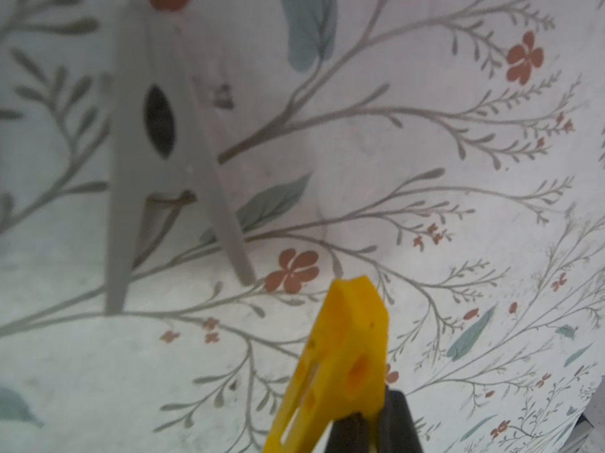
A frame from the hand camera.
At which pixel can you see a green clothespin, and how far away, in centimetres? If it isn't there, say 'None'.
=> None
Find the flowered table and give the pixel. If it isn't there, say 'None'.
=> (555, 147)
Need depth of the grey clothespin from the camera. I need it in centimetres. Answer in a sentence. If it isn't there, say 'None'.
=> In camera coordinates, the grey clothespin has a depth of 6.8 cm.
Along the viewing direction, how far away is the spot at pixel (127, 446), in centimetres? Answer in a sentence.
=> The distance between the camera and the spot at pixel (127, 446) comes out to 11.9 cm.
